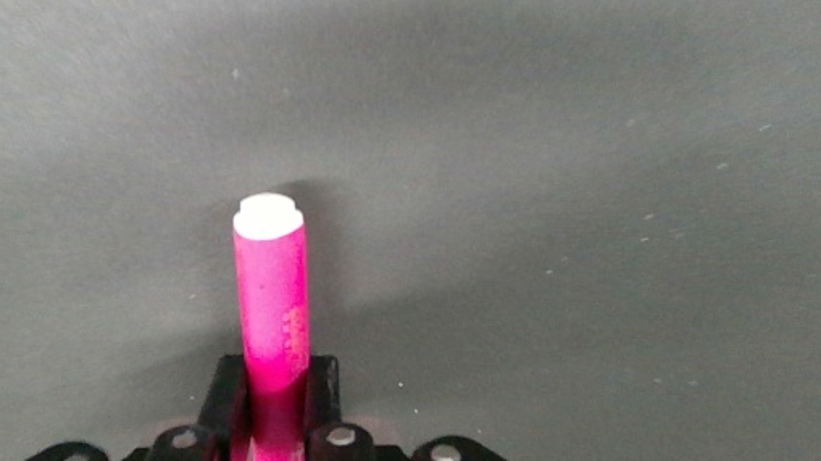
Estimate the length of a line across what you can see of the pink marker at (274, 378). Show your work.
Real span ≈ 1.3 cm
Opposite edges: (248, 379), (305, 377)
Apparent span = √((305 − 248)² + (379 − 377)²) = 57 px
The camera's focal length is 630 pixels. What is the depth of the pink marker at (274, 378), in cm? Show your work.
Depth = focal length × real span ÷ apparent span = 630 × 1.3 ÷ 57 = 14.4 cm
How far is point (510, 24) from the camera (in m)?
0.139
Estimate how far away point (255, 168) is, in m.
0.149
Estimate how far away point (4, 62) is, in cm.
14.0
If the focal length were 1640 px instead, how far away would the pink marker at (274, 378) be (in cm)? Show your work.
Depth = focal length × real span ÷ apparent span = 1640 × 1.3 ÷ 57 = 37.4 cm
